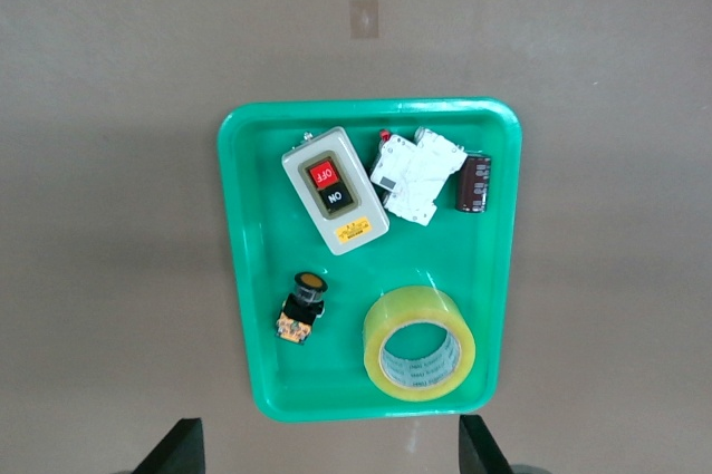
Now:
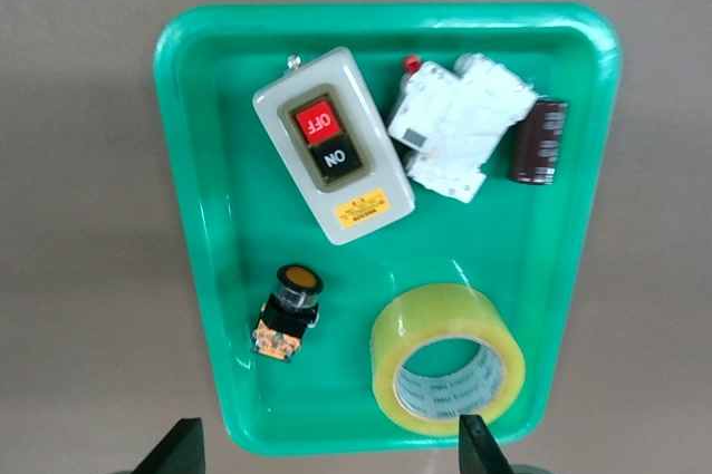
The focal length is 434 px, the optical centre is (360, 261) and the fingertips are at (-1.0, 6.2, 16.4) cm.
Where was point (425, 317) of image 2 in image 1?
[400, 307]
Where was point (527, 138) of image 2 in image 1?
[465, 182]
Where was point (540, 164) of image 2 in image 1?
[476, 198]
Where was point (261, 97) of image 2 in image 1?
[287, 159]
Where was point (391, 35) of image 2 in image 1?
[371, 117]
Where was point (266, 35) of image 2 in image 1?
[290, 119]
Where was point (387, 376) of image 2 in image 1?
[374, 353]
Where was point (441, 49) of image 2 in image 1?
[406, 124]
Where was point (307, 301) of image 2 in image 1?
[316, 297]
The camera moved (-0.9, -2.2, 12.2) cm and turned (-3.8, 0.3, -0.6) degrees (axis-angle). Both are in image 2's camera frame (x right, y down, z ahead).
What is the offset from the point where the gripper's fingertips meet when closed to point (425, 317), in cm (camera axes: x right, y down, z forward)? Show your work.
In image 1: (400, 307)
Lens distortion: small
With the camera's turn undone = (400, 307) rotated by (3.8, -0.3, 0.6) degrees = (397, 278)
Disparity in y = 278 − 317 = -39 px
Pixels from centre = 278 − 261 = 17 px
Depth = (focal length × move down − pixels from centre × move ahead) ÷ disparity = (434 × (-2.2) − 17 × 12.2) ÷ (-39) = (-954.8 − 207.4) ÷ (-39) = -1162.2 ÷ (-39) = 29.8 cm
Right of the camera = (x − centre x) × depth ÷ focal length = (425 − 360) × 29.8 ÷ 434 = 4.5 cm
Down from the camera = (y − centre y) × depth ÷ focal length = (317 − 261) × 29.8 ÷ 434 = 3.8 cm
Offset = (right, down, depth) − fingertips = (4.5, 3.8, 29.8) − (-1.0, 6.2, 16.4) = (5.5, -2.4, 13.4) cm
Would closing now pinch that exact spot? no
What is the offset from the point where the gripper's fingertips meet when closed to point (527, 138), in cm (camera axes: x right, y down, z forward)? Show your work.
In image 1: (465, 182)
Lens distortion: small
With the camera's turn undone = (465, 182) rotated by (3.8, -0.3, 0.6) degrees = (465, 153)
Disparity in x = 465 − 527 = -62 px
Pixels from centre = 465 − 360 = 105 px
Depth = (focal length × move right − pixels from centre × move ahead) ÷ disparity = (434 × (-0.9) − 105 × 12.2) ÷ (-62) = (-390.6 − 1281) ÷ (-62) = -1671.6 ÷ (-62) = 27.0 cm
Right of the camera = (x − centre x) × depth ÷ focal length = (527 − 360) × 27.0 ÷ 434 = 10.4 cm
Down from the camera = (y − centre y) × depth ÷ focal length = (138 − 261) × 27.0 ÷ 434 = -7.7 cm
Offset = (right, down, depth) − fingertips = (10.4, -7.7, 27.0) − (-1.0, 6.2, 16.4) = (11.4, -13.9, 10.6) cm
Would closing now pinch that exact spot? no
